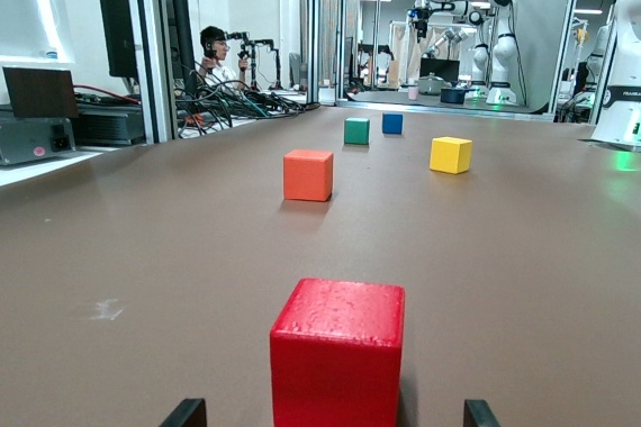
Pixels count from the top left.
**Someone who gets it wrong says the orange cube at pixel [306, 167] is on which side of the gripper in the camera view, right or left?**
right

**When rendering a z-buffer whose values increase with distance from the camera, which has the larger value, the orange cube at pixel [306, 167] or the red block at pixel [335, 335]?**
the orange cube

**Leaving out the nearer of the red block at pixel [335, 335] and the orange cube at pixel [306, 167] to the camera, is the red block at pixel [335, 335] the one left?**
no

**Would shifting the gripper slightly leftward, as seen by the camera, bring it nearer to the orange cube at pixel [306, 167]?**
yes

